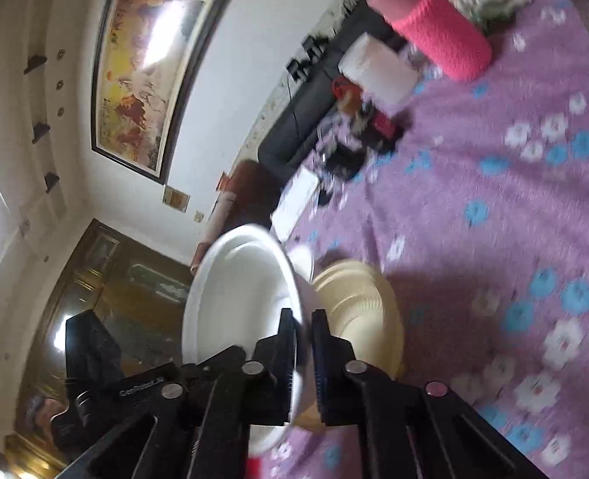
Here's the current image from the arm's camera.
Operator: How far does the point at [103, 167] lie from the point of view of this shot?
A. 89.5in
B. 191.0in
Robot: A.
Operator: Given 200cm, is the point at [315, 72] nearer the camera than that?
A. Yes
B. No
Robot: A.
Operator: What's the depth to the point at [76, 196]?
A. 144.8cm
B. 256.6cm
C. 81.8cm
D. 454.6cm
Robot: B.
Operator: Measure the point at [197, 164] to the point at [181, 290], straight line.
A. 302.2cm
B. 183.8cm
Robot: B.
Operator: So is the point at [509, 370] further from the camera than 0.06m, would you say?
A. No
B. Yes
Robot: B.
